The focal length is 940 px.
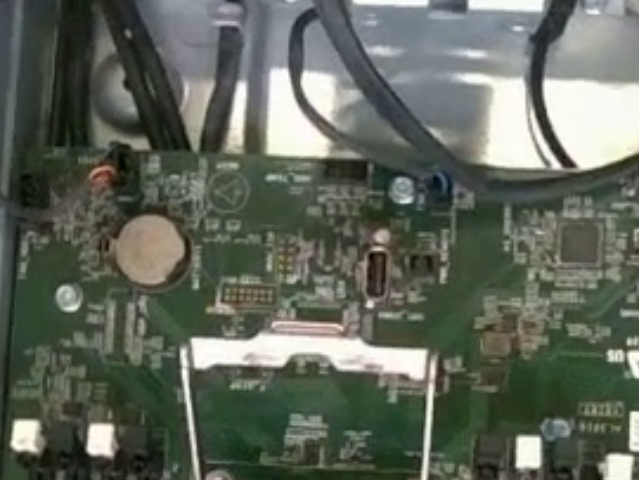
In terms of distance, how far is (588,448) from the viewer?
255 mm

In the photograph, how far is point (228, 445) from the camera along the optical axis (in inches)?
10.40

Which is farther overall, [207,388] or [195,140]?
[195,140]

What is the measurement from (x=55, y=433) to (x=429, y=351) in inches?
4.12

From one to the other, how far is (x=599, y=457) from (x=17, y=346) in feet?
0.554

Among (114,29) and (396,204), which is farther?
(114,29)

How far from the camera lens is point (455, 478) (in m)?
0.257

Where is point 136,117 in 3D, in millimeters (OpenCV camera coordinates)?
(-56, -37, 302)

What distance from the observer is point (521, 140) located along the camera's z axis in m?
0.288

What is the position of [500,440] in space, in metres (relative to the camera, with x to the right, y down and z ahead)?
(0.048, 0.054, 0.244)

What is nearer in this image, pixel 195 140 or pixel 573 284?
pixel 573 284

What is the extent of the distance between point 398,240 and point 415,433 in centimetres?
5.6

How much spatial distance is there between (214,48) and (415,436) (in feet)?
0.447

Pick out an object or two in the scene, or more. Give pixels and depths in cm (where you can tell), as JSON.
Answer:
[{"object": "thin wire locking lever", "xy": [195, 438]}, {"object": "cpu cover", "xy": [304, 348], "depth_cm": 26.2}]

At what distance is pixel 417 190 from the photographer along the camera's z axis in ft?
0.900

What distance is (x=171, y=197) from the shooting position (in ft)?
0.918

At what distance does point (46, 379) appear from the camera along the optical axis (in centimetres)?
27.2

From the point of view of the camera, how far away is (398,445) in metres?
0.260
